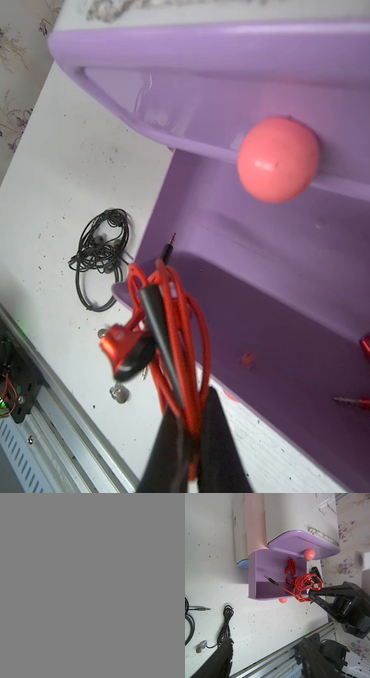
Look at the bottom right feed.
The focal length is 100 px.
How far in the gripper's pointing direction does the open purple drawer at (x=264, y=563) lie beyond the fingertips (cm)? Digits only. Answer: 21.2
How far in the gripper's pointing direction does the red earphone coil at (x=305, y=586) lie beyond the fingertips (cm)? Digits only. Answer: 15.1
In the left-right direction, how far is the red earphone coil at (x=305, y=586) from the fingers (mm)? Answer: 89 right
